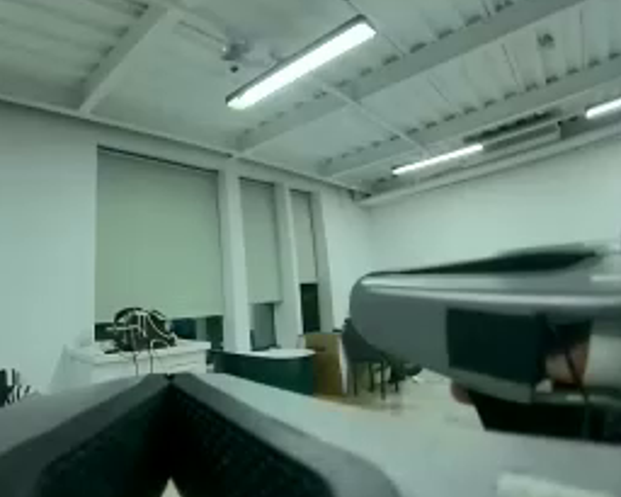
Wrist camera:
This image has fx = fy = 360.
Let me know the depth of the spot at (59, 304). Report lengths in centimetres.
221.3

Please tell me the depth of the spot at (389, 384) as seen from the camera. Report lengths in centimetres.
422.0

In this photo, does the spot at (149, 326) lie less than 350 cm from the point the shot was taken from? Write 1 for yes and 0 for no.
1

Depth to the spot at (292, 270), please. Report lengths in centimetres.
435.3

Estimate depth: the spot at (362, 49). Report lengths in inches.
104.6

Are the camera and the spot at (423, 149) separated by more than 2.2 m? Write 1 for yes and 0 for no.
1

